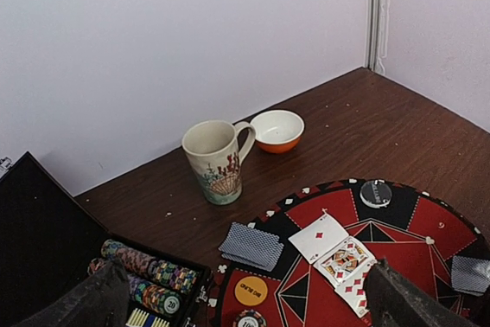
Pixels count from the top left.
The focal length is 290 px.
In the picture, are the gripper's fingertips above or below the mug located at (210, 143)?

below

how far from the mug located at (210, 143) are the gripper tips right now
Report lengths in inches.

approximately 17.0 inches

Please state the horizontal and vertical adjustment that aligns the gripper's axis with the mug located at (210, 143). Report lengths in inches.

2.7 inches to the left and 5.8 inches down

